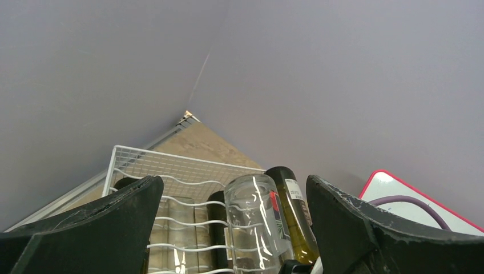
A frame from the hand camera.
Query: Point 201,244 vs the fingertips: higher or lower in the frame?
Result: lower
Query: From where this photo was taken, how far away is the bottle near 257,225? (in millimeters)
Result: 395
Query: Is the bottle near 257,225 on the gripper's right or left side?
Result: right
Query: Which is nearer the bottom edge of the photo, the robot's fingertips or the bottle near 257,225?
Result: the bottle near 257,225
